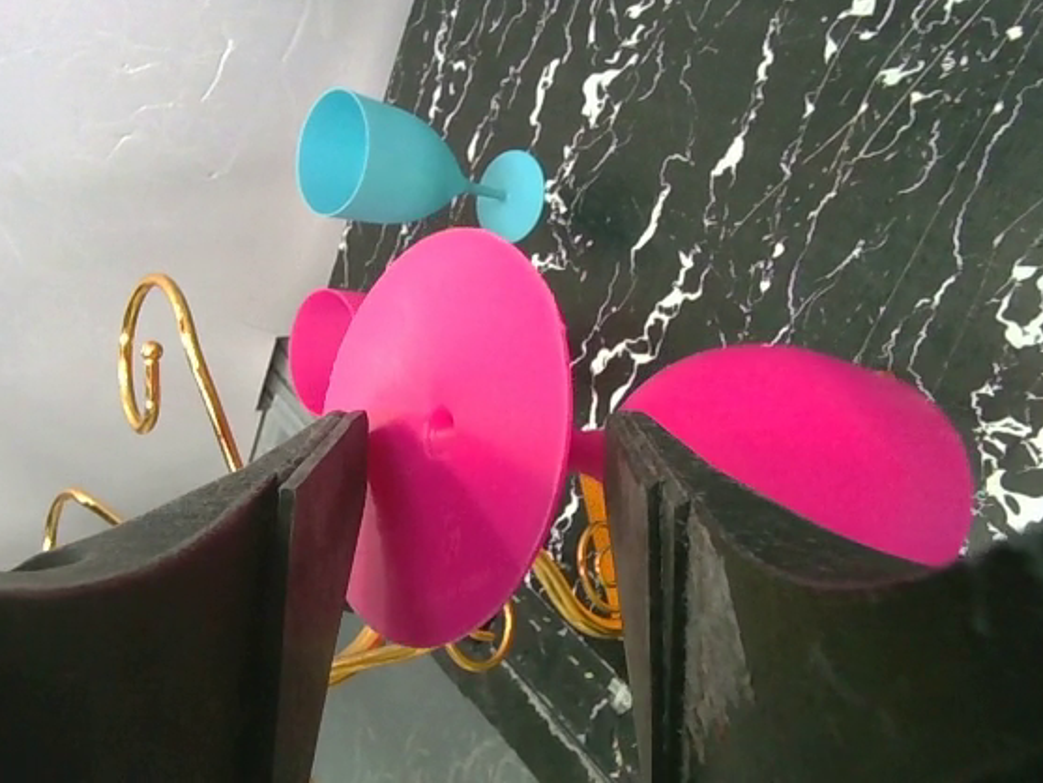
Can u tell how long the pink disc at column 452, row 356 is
Estimated 7.2 cm.
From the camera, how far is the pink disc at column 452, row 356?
Roughly 13.7 cm.
